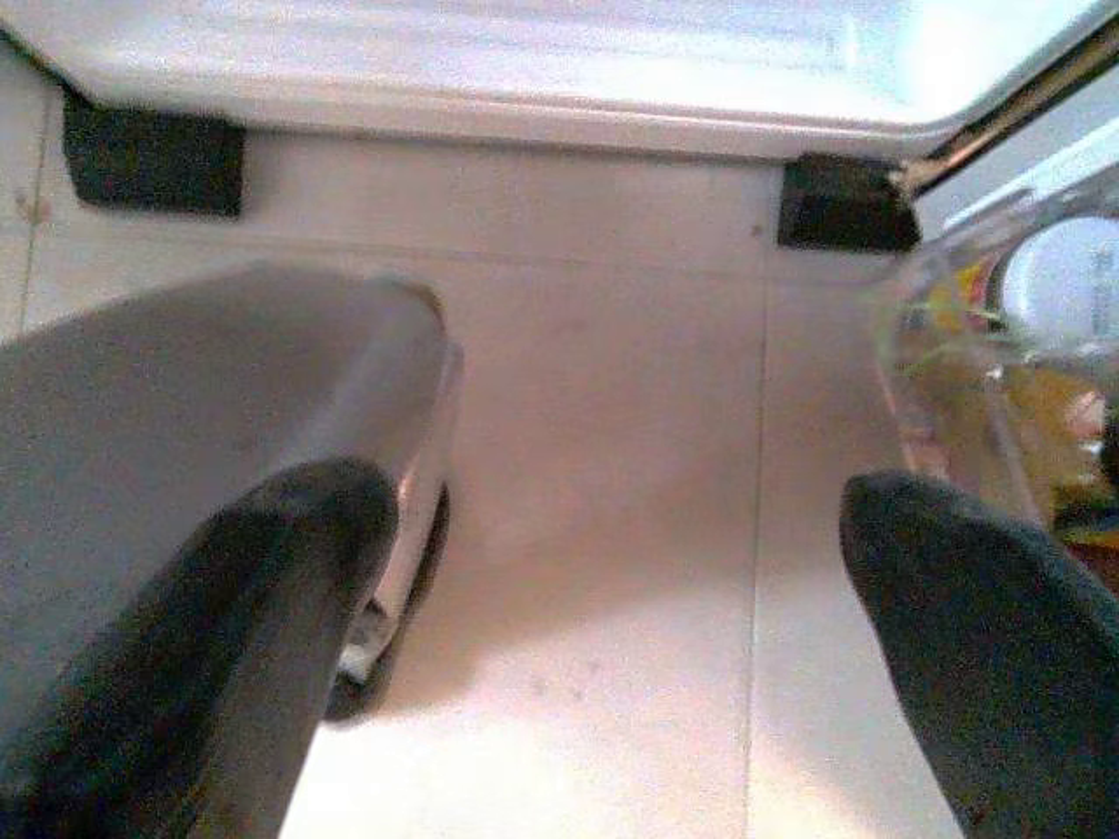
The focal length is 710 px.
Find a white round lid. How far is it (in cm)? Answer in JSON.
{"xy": [1058, 289], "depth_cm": 35.6}
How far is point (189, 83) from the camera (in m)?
0.489
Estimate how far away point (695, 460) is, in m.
0.545
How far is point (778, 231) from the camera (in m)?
0.541
